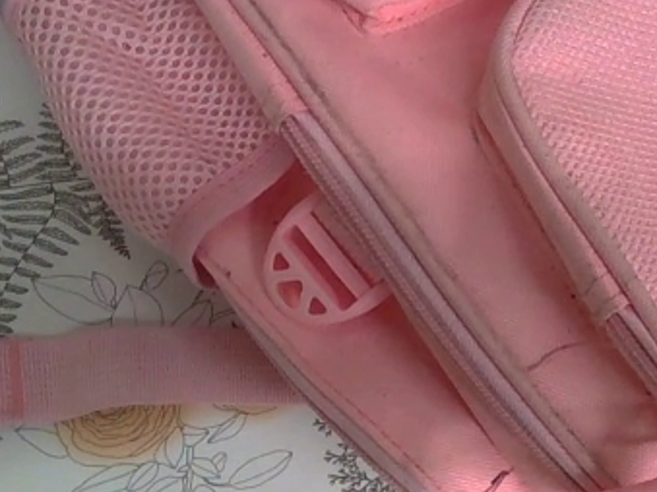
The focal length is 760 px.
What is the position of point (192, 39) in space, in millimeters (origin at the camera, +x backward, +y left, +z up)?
(-202, 33, 51)

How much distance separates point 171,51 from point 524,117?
0.305ft

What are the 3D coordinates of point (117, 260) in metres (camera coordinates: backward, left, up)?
(-0.254, 0.066, -0.005)

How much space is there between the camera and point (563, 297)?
16.4cm

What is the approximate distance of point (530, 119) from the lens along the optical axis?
16.1 centimetres

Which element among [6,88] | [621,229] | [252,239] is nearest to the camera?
[621,229]

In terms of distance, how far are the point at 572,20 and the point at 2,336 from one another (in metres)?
0.186

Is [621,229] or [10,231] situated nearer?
[621,229]

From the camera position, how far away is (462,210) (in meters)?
0.171

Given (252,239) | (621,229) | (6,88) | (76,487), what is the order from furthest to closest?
(6,88), (76,487), (252,239), (621,229)

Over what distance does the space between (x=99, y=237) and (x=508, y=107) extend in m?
0.148

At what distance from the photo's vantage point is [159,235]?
0.201m

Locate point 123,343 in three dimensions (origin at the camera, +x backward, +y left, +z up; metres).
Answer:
(-0.244, 0.063, -0.031)

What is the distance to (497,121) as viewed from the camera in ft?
0.546

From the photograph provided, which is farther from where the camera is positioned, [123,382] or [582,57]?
[123,382]

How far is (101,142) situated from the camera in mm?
202

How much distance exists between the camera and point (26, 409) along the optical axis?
23.4 cm

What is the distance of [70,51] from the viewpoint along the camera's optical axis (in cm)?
20.8

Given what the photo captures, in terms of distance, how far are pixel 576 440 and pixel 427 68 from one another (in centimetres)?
9.4

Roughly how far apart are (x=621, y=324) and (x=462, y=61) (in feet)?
0.248

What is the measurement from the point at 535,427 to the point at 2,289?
17.0 cm

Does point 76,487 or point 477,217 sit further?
point 76,487

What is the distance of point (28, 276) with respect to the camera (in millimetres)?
250
